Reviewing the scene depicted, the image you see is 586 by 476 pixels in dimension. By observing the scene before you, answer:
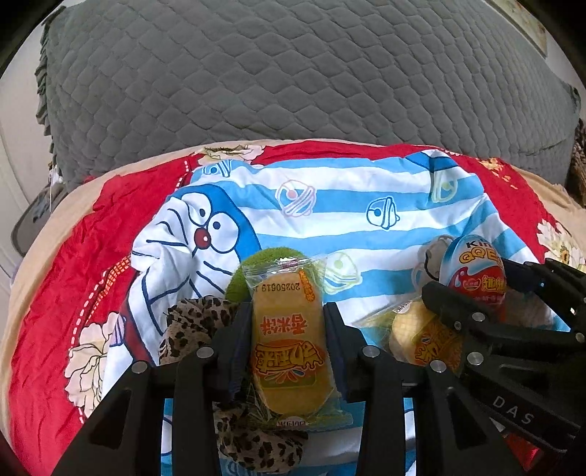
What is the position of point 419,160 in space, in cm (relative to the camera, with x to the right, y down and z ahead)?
(13.1, -9.1, 19.0)

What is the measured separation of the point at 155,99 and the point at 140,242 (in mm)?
357

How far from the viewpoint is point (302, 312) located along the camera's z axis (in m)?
0.112

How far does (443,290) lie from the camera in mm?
106

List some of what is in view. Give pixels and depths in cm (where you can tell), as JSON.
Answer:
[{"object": "blue-striped Doraemon cloth", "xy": [330, 205], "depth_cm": 19.8}, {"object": "leopard-print cloth", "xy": [198, 322], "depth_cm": 10.8}, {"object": "clear wrapper", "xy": [288, 341]}, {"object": "grey quilted cushion", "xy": [293, 73], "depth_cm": 31.2}]

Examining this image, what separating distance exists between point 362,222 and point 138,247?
0.626 ft

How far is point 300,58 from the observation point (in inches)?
11.52

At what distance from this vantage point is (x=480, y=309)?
0.079m

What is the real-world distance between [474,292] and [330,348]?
0.085 metres

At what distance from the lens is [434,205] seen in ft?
0.635

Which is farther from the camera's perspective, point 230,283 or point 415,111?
point 415,111

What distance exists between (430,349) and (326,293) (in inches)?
3.33

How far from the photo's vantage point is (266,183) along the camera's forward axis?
7.55 inches

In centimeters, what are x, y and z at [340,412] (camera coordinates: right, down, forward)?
(2.4, 7.8, 8.7)

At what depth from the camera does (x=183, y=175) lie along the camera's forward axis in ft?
0.852

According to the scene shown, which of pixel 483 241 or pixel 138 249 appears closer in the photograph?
pixel 483 241

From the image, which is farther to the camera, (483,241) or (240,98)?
(240,98)

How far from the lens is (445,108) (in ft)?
1.114
